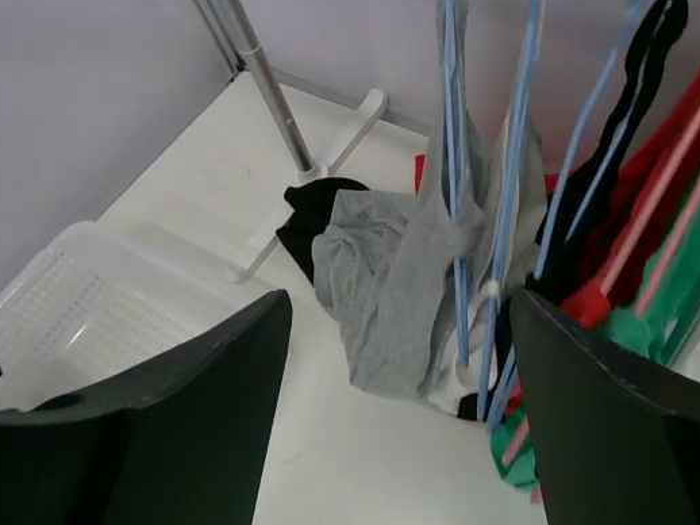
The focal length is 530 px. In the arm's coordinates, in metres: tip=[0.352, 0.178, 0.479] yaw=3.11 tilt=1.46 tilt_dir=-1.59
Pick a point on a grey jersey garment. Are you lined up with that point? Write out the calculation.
Grey jersey garment: pixel (391, 343)
Where the gripper would land if it went straight down: (465, 504)
Gap right in the image ~ -0.068 m
Gap up in the image ~ 0.150 m
Image right, in the arm's axes = (cos(yaw), sin(yaw)) = (cos(3.11), sin(3.11)) = (-1.000, 0.032)
Image up, in the arm's axes = (-sin(yaw), cos(yaw)) = (-0.032, -1.000)
Move = gap right * image right + gap up * image up = -0.068 * (-1.000, 0.032) + 0.150 * (-0.032, -1.000) = (0.063, -0.152) m
New position = tip + move = (0.352, 0.178) + (0.063, -0.152) = (0.415, 0.026) m
Distance to move = sqrt(0.063**2 + (-0.152)**2) = 0.165 m
Lined up (within 0.02 m)? 0.165 >= 0.02, so no
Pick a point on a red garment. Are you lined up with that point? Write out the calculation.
Red garment: pixel (637, 176)
Where the gripper would land if it went straight down: (465, 504)
Gap right in the image ~ 0.151 m
Gap up in the image ~ 0.187 m
Image right, in the arm's axes = (cos(yaw), sin(yaw)) = (cos(3.11), sin(3.11)) = (-1.000, 0.032)
Image up, in the arm's axes = (-sin(yaw), cos(yaw)) = (-0.032, -1.000)
Move = gap right * image right + gap up * image up = 0.151 * (-1.000, 0.032) + 0.187 * (-0.032, -1.000) = (-0.157, -0.182) m
New position = tip + move = (0.352, 0.178) + (-0.157, -0.182) = (0.195, -0.004) m
Distance to move = sqrt((-0.157)**2 + (-0.182)**2) = 0.240 m
Lined up (within 0.02 m)? 0.240 >= 0.02, so no
